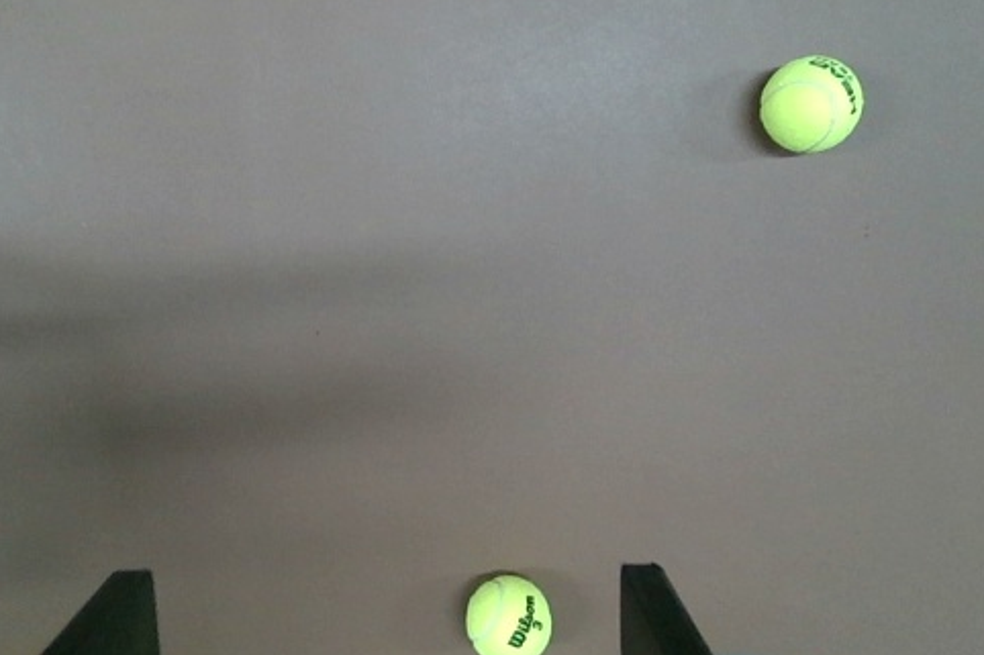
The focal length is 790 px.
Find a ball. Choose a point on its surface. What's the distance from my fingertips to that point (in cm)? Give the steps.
Where the fingertips would meet: pixel (389, 578), depth ≈ 16.4 cm
Ball: pixel (811, 103), depth ≈ 53.1 cm
Forward = object depth - fingertip depth = 53.1 - 16.4 = 36.7 cm
Right of the fingertips ≈ 26.0 cm
Down from the fingertips ≈ -18.7 cm
Straight-line distance = √(forward² + right² + down²) = √(36.7² + 26.0² + (-18.7)²) = 48.7 cm
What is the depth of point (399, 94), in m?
0.588
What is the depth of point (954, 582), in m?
0.654
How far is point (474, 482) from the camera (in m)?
0.643
